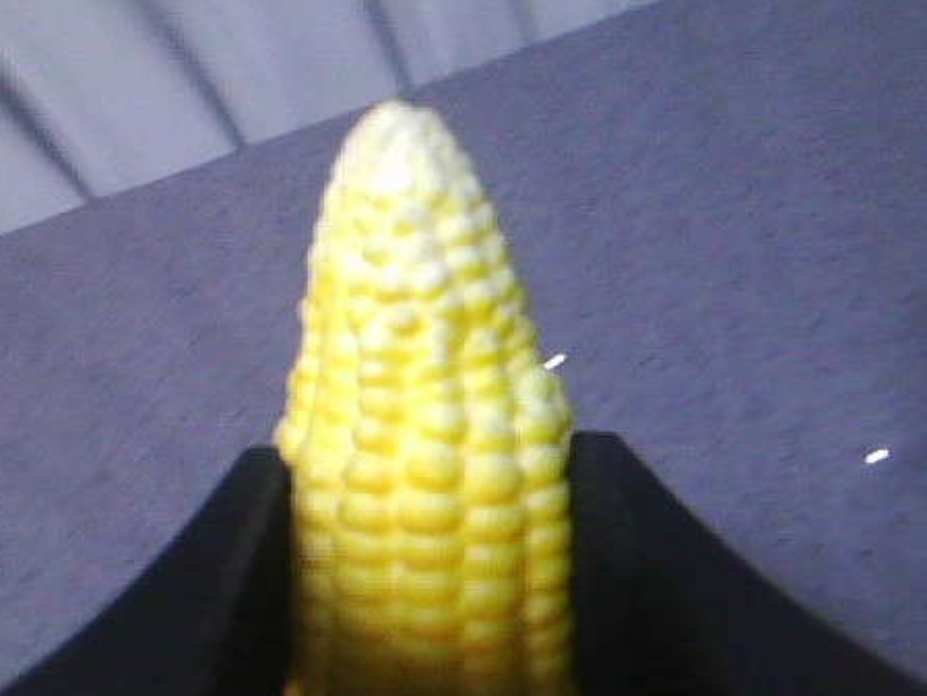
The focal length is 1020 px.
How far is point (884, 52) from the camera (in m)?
0.622
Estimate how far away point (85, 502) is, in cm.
58.4
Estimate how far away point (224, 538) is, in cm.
9.3
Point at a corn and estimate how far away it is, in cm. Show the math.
Position in the image: (428, 424)
Edge pixels: (279, 446), (566, 446)
Size in the image = 566 - 279 = 287 px
Actual size ≈ 3.0 cm
Depth = focal length × actual size / size in the image = 1020 × 3.0 / 287 = 10.7 cm
